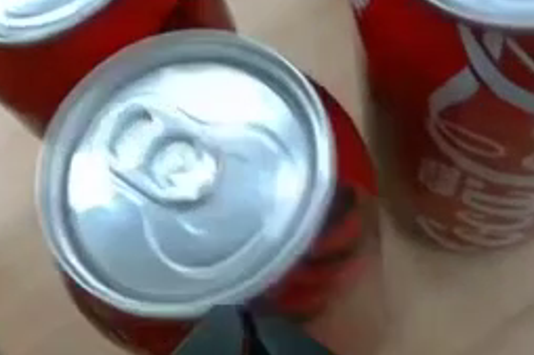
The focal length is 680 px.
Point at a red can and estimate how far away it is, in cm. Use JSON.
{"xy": [207, 179], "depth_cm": 11.6}
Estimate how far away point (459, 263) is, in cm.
21.6
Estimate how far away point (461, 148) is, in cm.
14.5
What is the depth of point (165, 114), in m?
0.123
